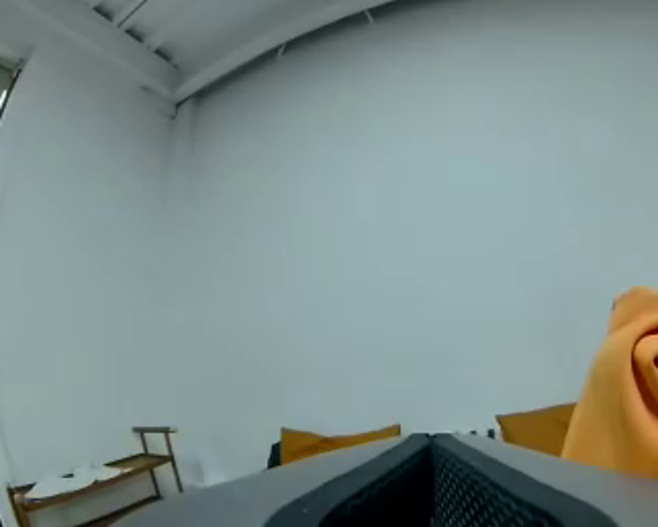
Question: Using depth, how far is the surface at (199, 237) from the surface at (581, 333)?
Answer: 182.4 cm

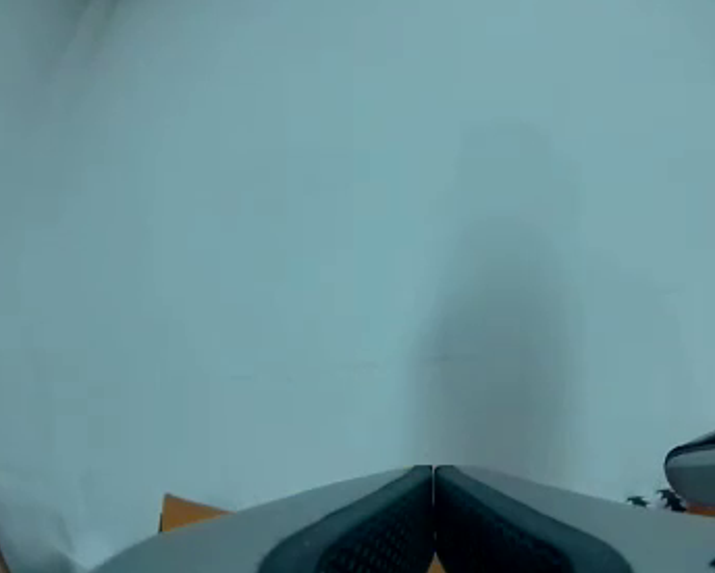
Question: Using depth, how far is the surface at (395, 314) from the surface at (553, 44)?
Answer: 63.0 cm

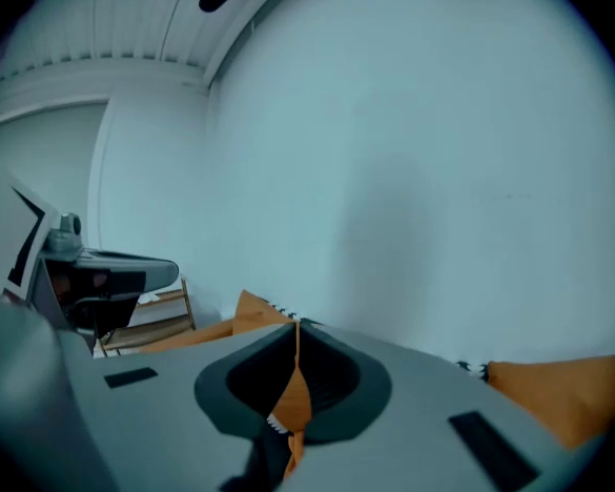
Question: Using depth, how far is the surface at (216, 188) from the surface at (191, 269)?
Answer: 65.9 cm

